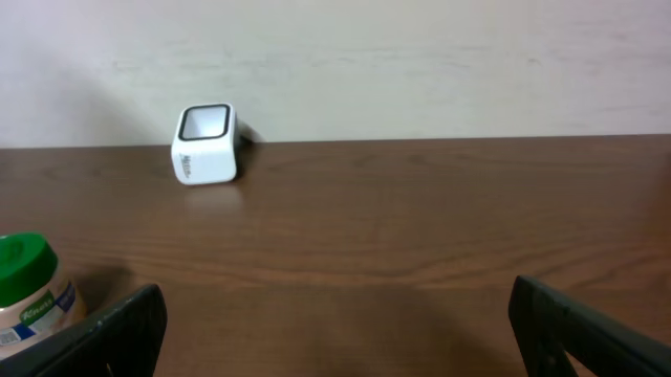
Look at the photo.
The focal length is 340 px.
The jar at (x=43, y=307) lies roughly 29 centimeters from the fingertips.
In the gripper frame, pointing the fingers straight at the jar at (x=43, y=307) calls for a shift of 22 centimeters left and 12 centimeters down.
